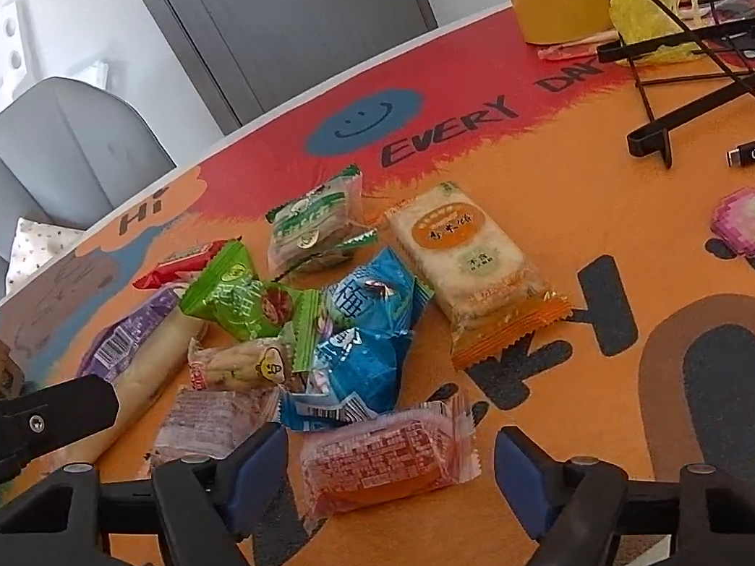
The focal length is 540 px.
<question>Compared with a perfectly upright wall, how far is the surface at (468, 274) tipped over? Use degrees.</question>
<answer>About 88°</answer>
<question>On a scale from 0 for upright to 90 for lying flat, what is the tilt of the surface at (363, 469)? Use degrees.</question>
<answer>About 35°</answer>
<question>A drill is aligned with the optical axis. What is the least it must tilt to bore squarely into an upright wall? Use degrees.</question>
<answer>About 38°</answer>
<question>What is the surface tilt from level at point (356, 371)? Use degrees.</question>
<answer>About 38°</answer>
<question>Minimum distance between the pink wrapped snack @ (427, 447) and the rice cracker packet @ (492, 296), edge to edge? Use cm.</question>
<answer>About 1.2 centimetres</answer>
